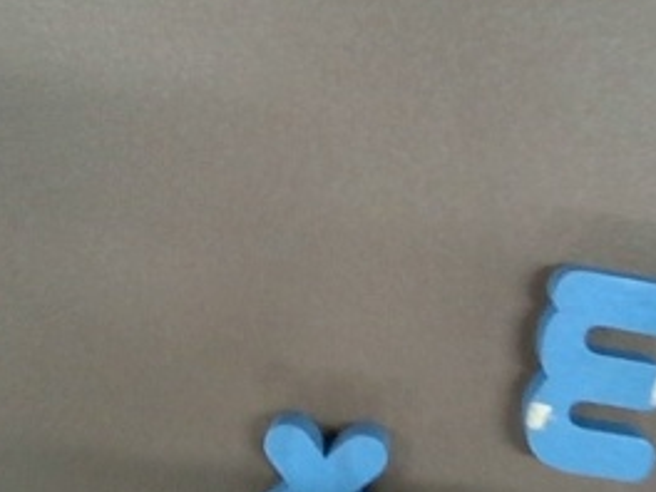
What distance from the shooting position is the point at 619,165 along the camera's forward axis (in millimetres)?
167

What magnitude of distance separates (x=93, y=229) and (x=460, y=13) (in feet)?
0.246

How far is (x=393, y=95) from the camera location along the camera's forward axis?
16.7 centimetres

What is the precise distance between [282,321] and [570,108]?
0.208 ft

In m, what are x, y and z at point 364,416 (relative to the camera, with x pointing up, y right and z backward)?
(-0.031, 0.007, -0.176)

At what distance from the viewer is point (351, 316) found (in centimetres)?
17.3

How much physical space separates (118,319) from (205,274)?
0.018 meters

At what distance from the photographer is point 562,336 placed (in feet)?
0.540

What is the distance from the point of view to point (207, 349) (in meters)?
0.176

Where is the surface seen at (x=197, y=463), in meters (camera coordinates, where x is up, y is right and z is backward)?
(-0.040, -0.024, -0.179)

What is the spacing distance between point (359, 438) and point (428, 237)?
3.7cm

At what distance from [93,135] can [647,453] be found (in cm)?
11.2

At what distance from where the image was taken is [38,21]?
17.0cm

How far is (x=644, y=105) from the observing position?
165 millimetres

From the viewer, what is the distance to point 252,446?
178 millimetres

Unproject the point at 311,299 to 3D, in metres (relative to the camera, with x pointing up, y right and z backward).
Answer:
(-0.010, -0.003, -0.173)

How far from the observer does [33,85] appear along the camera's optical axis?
171mm

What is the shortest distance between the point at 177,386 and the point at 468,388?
53 mm
